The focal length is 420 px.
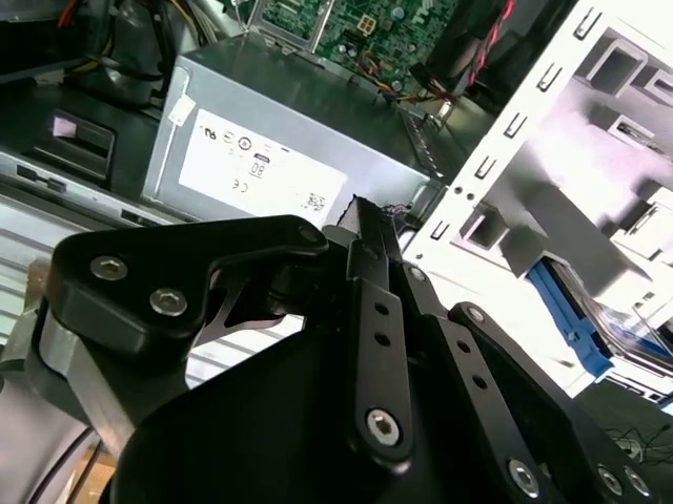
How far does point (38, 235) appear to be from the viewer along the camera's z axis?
0.423m

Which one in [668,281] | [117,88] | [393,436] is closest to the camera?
[393,436]

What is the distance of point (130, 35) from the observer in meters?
0.310

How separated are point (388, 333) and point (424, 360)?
0.051ft

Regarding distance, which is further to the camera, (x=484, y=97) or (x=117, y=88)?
(x=117, y=88)

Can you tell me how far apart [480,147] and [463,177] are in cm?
1.6

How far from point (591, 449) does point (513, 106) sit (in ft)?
0.459

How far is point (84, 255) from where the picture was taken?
0.074 m

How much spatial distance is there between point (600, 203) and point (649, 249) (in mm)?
68

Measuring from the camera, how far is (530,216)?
0.386 meters

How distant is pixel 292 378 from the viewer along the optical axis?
0.075 m

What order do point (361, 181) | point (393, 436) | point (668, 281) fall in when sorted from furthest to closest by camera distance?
1. point (668, 281)
2. point (361, 181)
3. point (393, 436)

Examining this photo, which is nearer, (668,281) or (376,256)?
(376,256)

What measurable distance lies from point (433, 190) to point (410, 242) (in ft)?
0.094

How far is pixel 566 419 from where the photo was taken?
0.087 metres

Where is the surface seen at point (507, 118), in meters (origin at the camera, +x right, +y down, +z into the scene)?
(0.074, -0.057, 0.178)

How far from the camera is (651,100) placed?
1.066 ft

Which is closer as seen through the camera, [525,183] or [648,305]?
[525,183]

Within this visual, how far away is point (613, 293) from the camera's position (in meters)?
0.259

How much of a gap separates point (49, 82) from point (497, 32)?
315mm

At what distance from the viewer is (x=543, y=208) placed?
0.361 meters

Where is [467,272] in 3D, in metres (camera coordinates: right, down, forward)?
(0.136, 0.024, 0.429)

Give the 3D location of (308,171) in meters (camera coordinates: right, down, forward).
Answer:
(-0.013, -0.039, 0.210)
